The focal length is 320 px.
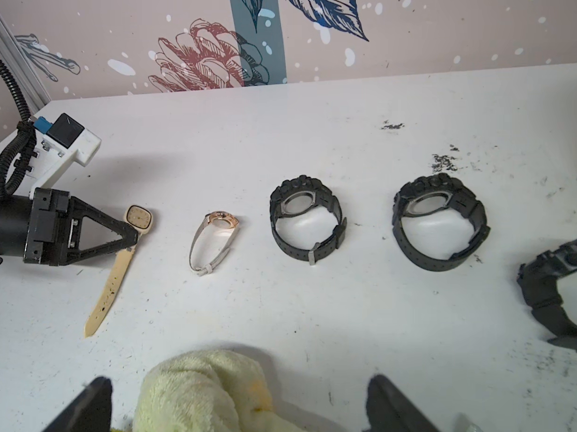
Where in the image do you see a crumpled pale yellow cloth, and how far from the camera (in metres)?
(206, 421), 0.160 metres

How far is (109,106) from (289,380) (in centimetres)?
63.8

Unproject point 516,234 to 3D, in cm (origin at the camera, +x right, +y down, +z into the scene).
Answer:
(20.3, 1.5, 32.3)

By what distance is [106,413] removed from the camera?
0.277 feet

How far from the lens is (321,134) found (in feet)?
1.529

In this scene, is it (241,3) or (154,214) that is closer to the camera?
(154,214)

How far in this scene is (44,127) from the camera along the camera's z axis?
11.32 inches

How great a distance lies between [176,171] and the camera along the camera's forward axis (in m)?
0.447

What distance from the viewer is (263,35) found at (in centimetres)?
56.5

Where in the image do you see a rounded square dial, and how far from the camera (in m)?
(139,216), 0.356 m

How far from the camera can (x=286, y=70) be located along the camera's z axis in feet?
1.968

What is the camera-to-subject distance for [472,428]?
213 mm

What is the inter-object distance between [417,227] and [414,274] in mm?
54

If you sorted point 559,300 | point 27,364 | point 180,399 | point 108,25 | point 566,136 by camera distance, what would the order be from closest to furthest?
point 180,399, point 559,300, point 27,364, point 566,136, point 108,25

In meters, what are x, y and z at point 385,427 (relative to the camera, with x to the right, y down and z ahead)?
(0.025, 0.052, 0.089)

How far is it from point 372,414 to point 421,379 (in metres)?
0.173

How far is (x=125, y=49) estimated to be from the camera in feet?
2.015

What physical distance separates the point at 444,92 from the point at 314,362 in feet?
1.372
